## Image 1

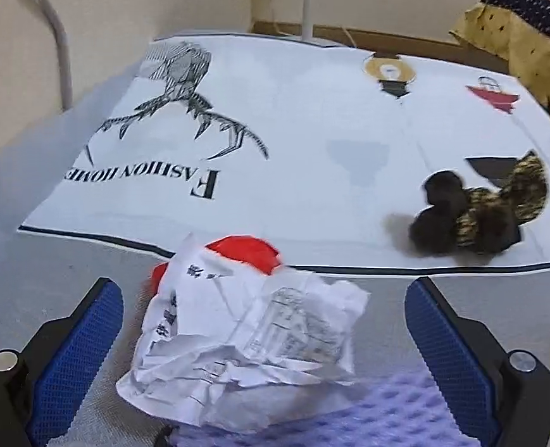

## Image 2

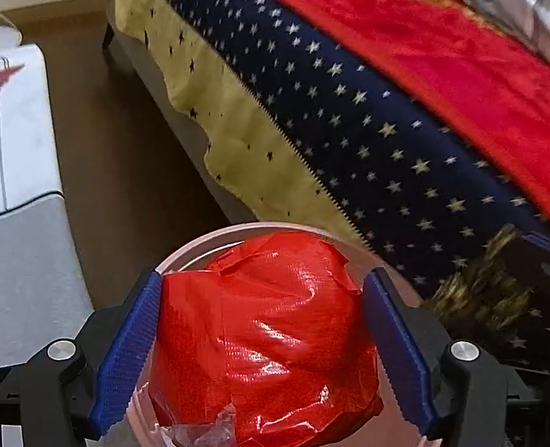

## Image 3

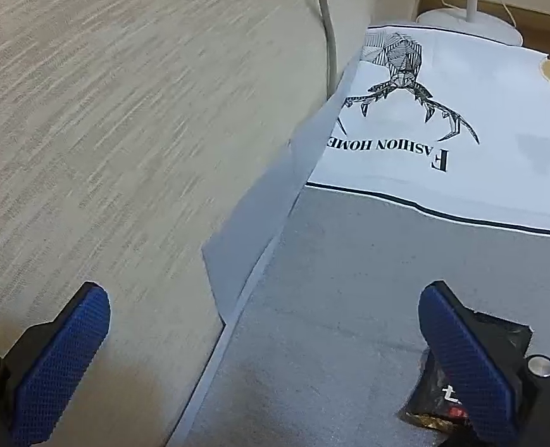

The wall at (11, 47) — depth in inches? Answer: 3.3 inches
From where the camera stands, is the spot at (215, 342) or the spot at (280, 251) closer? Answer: the spot at (215, 342)
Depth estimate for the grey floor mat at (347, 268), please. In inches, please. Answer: 11.4 inches
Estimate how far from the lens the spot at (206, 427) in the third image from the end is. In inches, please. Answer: 5.4 inches
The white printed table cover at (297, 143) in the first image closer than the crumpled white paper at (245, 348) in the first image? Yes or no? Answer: no
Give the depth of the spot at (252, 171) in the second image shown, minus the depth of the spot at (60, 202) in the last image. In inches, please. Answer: 13.6 inches
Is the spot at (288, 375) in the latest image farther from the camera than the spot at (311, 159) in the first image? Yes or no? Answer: no
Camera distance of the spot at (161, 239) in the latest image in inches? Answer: 7.1 inches
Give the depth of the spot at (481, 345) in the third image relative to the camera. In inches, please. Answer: 3.1 inches
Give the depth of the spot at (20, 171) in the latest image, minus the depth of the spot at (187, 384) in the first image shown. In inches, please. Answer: -0.9 inches
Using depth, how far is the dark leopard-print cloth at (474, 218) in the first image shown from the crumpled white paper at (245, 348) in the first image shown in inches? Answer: 6.4 inches
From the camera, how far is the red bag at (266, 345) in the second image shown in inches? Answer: 4.2 inches
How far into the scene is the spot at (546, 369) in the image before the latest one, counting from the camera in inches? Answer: 8.7 inches
